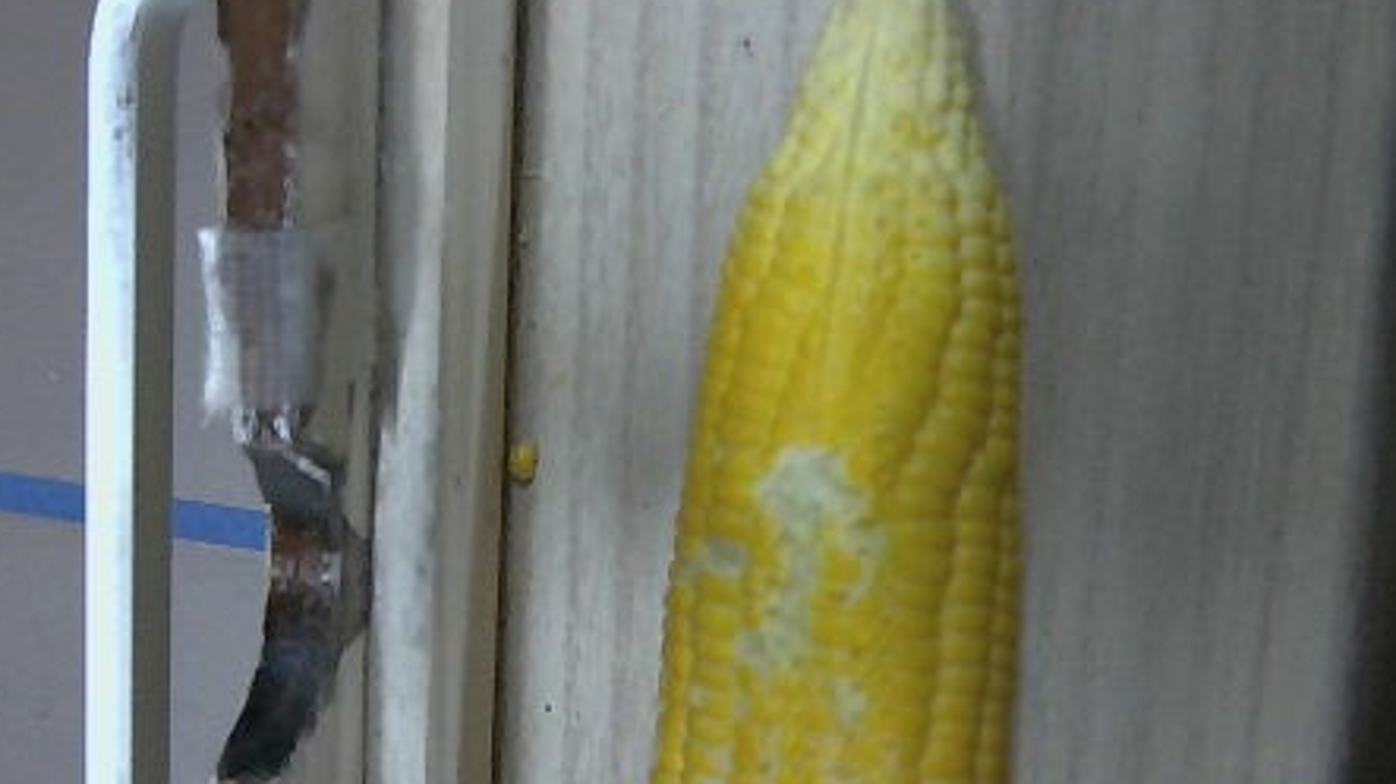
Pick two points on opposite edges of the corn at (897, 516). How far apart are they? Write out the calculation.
Real span: about 4.5 cm
Edge pixels: (680, 499), (1020, 527)
Span in the image = sqrt((1020 - 680)^2 + (527 - 499)^2) = 341 px
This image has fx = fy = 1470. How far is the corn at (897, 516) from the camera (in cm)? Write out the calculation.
Distance = focal length * real span / span in the image = 1470 * 4.5 / 341 = 19.4 cm
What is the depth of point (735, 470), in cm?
18.3
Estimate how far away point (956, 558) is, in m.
0.18
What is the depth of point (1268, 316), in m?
0.21
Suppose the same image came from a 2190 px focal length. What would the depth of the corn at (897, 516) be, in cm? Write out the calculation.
Distance = focal length * real span / span in the image = 2190 * 4.5 / 341 = 28.9 cm
